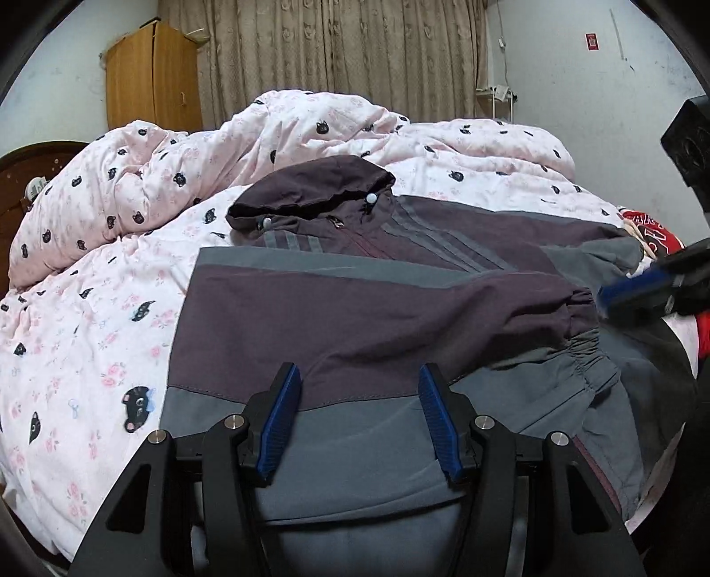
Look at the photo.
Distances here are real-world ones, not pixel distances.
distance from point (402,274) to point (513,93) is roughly 2.263 m
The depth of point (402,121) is 0.781 m.
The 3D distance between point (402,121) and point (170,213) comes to 0.770 m.
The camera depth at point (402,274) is 0.161 m.
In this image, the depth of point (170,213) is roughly 0.437 m.
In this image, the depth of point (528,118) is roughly 1.338 m.
